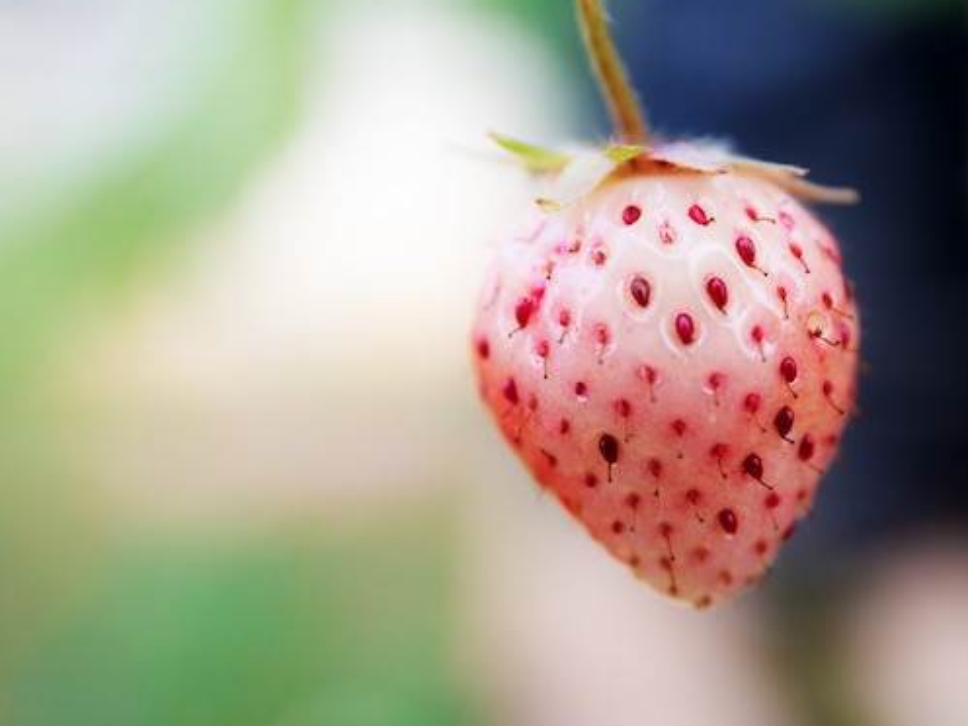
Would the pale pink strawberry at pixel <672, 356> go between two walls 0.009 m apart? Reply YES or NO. NO
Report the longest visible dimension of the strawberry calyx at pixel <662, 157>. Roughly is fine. 0.02 m
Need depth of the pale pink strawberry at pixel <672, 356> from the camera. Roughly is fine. 0.11 m
